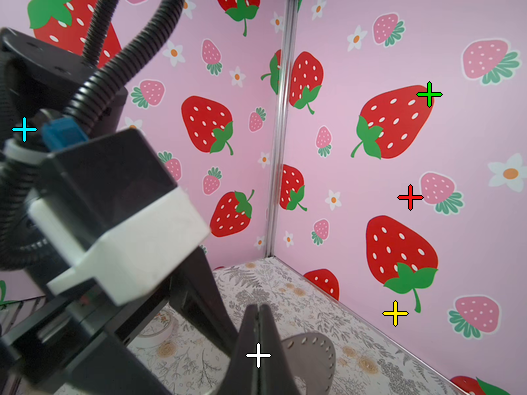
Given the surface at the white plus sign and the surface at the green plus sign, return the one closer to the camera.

The surface at the white plus sign

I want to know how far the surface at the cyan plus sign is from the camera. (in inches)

3.0 in

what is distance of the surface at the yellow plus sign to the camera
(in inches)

23.0 in

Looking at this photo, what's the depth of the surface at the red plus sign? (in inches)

21.6 in

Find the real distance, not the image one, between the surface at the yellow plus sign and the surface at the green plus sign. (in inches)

20.0 in

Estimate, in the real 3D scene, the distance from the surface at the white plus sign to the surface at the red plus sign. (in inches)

23.8 in

